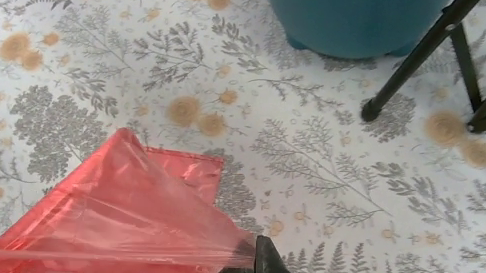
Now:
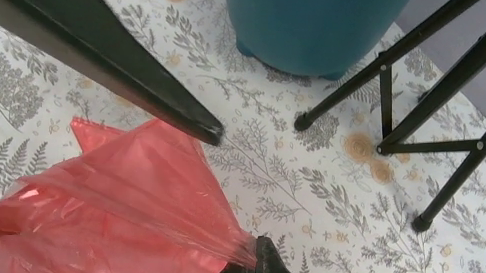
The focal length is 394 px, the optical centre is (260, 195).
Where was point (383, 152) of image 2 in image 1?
[476, 130]
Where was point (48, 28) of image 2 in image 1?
moved
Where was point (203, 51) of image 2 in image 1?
[253, 54]
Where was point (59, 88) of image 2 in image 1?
[120, 120]
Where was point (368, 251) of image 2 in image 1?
[469, 253]
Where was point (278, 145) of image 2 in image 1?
[345, 141]
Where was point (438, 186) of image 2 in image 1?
out of view
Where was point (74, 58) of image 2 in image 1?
moved
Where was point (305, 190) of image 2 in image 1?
[382, 188]
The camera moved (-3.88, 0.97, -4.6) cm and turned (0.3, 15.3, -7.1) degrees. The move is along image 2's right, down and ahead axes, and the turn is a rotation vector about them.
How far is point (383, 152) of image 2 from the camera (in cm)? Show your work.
Match in image 1: (476, 130)
Lens distortion: small
With the camera's turn undone = (476, 130) rotated by (-0.3, -15.3, 7.1) degrees = (360, 157)
Disparity in x = 360 - 383 = -23 px
Pixels from centre = 360 - 260 = 100 px
Depth = (focal length * move right - pixels from centre * move ahead) / disparity = (394 * (-3.88) - 100 * (-4.6)) / (-23) = (-1528.72 - (-460)) / (-23) = -1068.72 / (-23) = 46.5 cm
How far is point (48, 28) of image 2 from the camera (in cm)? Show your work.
Match in image 1: it moved, so can't triangulate
Estimated depth ~ 7.7 cm
